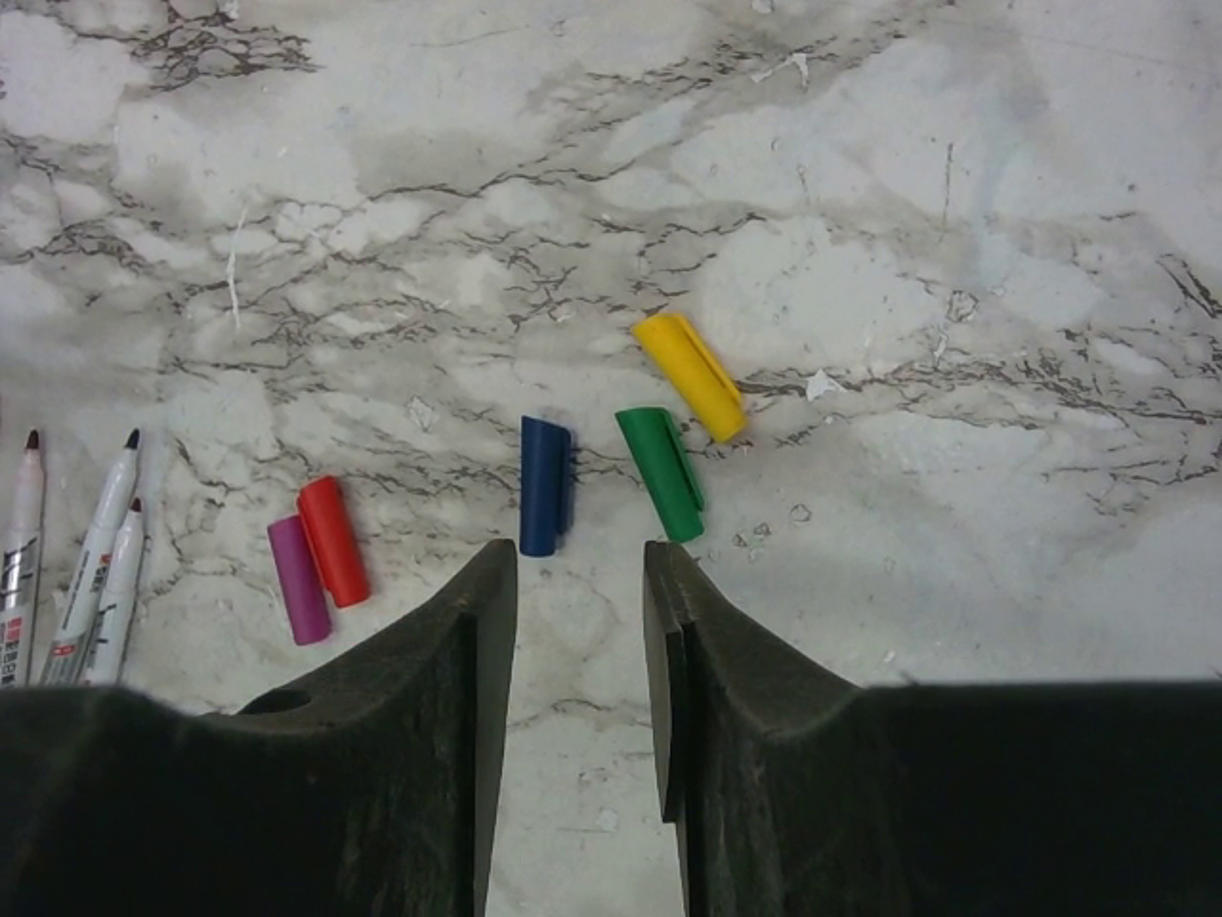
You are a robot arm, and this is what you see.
Query: Farther one, the white pen at (69,644) or the blue cap at (545,440)?
Result: The white pen.
Query: I'm curious how wide the green cap at (652,430) is.
Result: Around 1.5 centimeters.
Query: Is the blue cap at (545,440)'s width under 3 centimeters?
Result: Yes.
Query: If I drew a straight line from the red cap at (319,501) to the green cap at (652,430), how long would it be?
Result: Around 10.8 centimeters.
